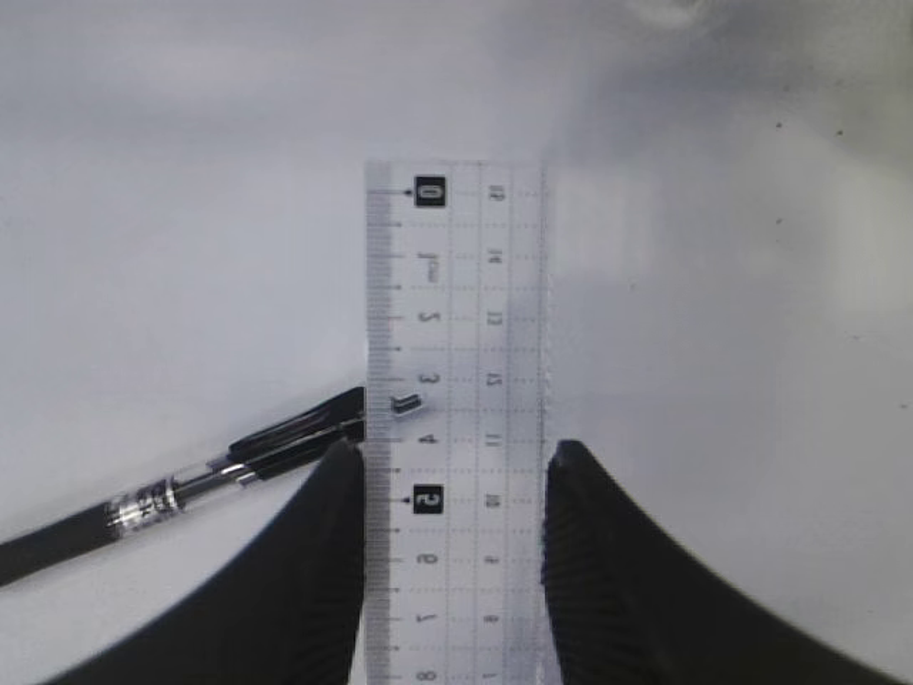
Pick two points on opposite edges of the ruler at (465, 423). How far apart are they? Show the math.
Actual size ≈ 3.2 cm
Opposite edges: (367, 423), (545, 423)
Size in the image = 545 - 367 = 178 px
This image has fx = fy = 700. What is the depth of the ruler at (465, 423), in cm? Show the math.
Depth = focal length · actual size / size in the image = 700 · 3.2 / 178 = 12.6 cm
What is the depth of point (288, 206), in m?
0.23
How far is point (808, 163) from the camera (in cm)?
23.9
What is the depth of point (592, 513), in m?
0.09
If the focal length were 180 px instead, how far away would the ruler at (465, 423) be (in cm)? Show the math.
Depth = focal length · actual size / size in the image = 180 · 3.2 / 178 = 3.2 cm
